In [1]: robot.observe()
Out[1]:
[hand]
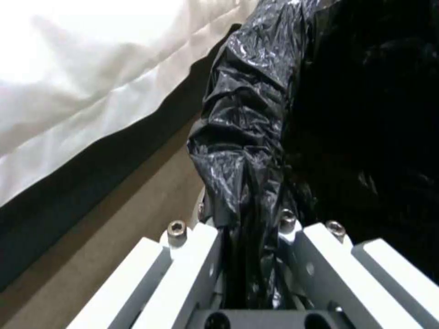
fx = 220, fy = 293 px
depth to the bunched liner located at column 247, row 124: 4.2 inches
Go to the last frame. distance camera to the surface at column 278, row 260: 3.7 inches
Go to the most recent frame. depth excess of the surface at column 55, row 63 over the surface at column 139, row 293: 4.5 inches
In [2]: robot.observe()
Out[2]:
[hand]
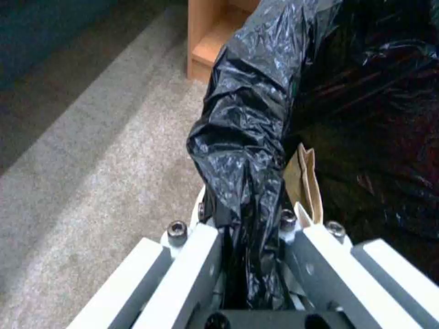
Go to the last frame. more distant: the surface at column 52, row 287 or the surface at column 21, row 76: the surface at column 21, row 76
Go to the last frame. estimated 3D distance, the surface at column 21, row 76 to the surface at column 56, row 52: 4.3 inches
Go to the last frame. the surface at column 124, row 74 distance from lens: 25.7 inches
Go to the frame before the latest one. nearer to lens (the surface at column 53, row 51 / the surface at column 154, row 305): the surface at column 154, row 305
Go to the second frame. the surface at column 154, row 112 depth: 23.3 inches
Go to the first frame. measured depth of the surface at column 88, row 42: 7.6 inches
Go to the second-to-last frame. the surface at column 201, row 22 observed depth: 12.8 inches
